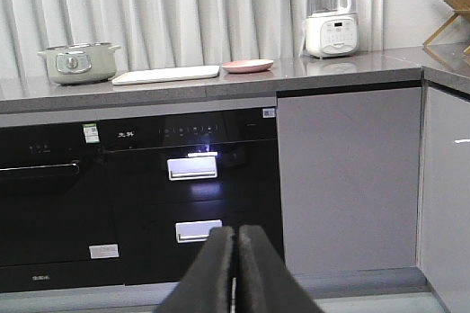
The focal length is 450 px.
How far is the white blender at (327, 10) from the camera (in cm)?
200.7
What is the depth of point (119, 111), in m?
1.466
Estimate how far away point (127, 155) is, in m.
1.513
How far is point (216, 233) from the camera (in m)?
0.110
